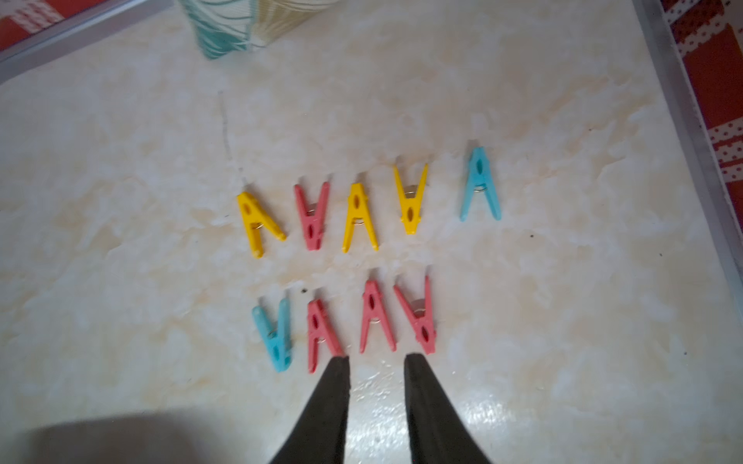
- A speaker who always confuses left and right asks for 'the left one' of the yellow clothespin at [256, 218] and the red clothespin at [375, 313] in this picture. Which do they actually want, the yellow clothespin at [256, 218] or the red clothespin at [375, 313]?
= the red clothespin
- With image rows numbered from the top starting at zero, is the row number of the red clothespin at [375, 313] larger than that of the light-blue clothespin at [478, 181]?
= yes
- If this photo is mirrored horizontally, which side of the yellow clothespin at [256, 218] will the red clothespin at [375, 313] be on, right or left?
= left
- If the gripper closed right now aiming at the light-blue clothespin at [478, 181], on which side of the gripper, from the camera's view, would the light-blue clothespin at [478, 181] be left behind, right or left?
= right
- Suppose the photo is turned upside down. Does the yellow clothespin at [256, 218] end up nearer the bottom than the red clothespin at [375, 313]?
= yes
